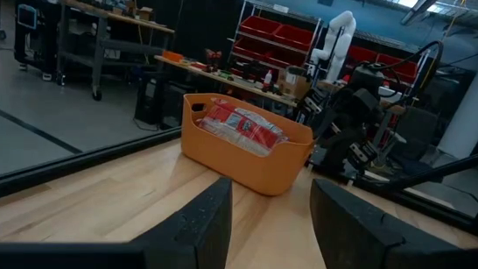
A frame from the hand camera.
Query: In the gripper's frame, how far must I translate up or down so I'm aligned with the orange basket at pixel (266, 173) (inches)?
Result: 7.0 inches down
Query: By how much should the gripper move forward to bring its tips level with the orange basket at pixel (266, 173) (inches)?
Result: 14.9 inches
